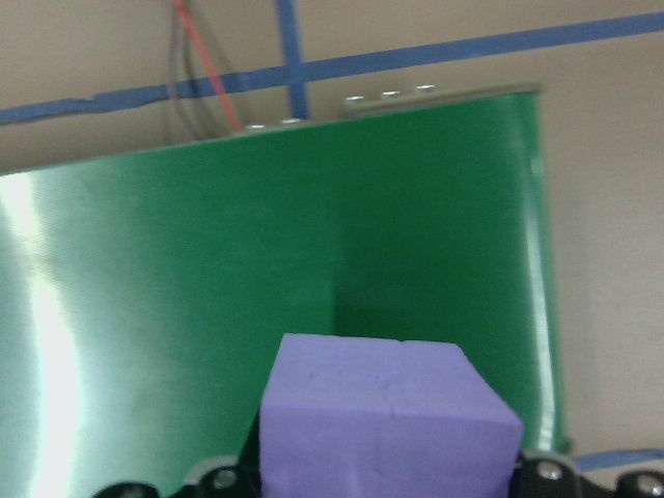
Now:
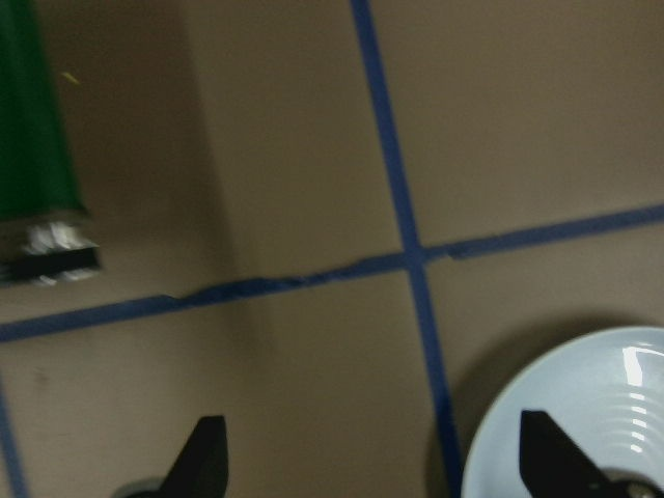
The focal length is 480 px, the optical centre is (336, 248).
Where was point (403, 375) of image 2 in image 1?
out of view
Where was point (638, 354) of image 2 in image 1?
out of view
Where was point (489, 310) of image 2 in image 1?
out of view
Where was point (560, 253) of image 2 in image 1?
out of view
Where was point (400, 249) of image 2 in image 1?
out of view
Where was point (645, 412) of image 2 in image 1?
out of view
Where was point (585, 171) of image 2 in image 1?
out of view
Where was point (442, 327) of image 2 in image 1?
out of view
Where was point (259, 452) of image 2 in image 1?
out of view
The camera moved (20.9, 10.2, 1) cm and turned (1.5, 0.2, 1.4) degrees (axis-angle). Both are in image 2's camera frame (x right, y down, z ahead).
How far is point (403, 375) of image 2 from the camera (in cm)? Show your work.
In image 1: out of view, so can't triangulate
Estimated depth ≈ 27.6 cm
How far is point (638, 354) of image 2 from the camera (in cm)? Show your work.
In image 1: out of view, so can't triangulate
Estimated depth ≈ 27.3 cm
